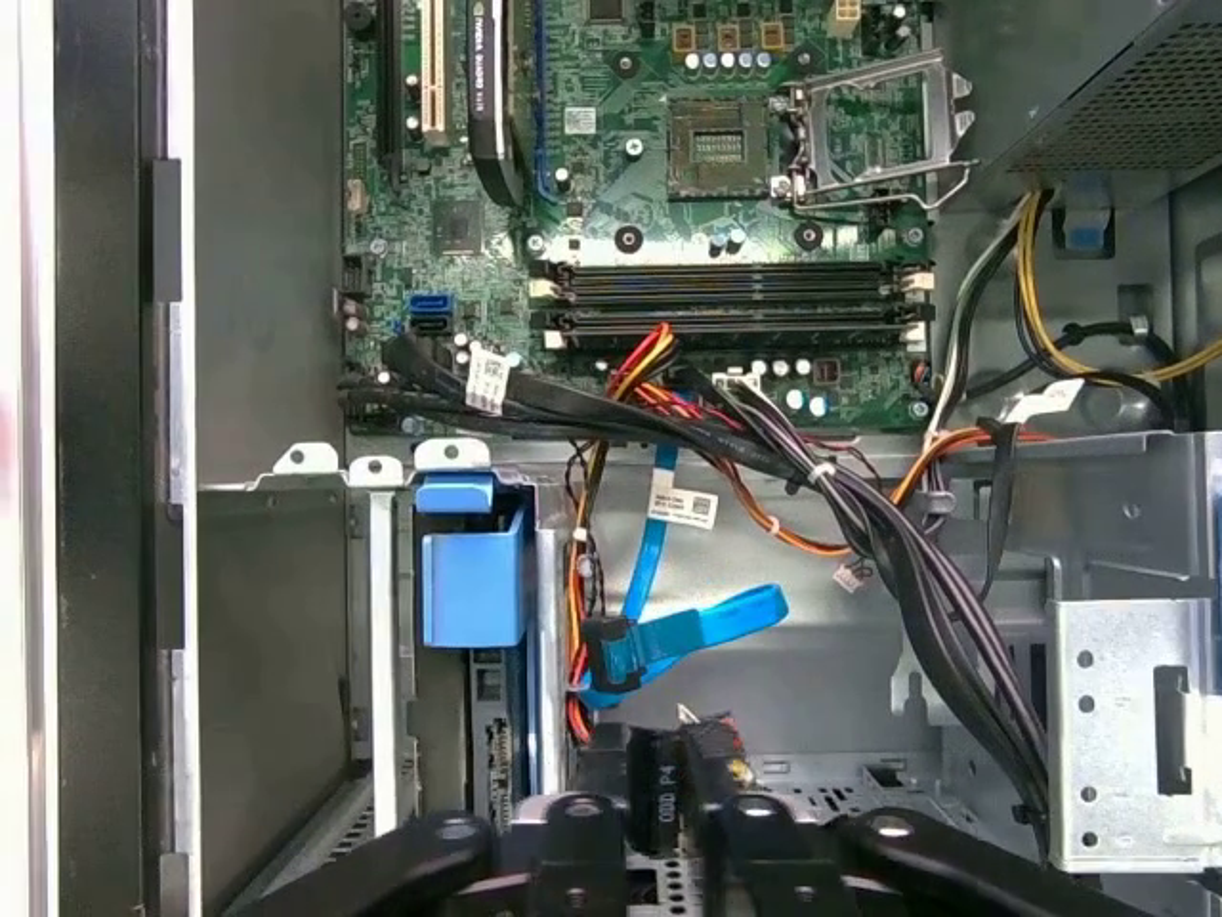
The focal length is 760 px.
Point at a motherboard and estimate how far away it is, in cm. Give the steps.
Location: (579, 172)
Edge pixels: (345, 203), (929, 218)
Span in the image = √((929 − 345)² + (218 − 203)²) = 584 px
Physical span ≈ 24.3 cm
Depth = focal length × physical span / span in the image = 760 × 24.3 / 584 = 31.6 cm
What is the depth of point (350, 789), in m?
0.30
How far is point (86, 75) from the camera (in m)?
0.16
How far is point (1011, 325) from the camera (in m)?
0.32
